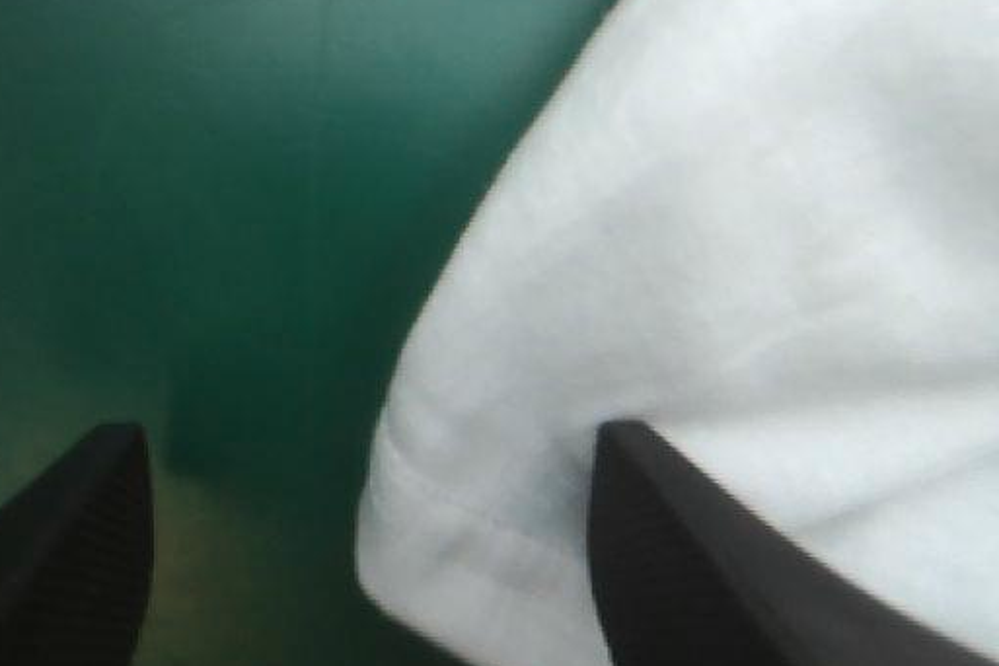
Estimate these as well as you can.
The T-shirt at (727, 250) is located 2.0 inches from the end effector's fingertips.
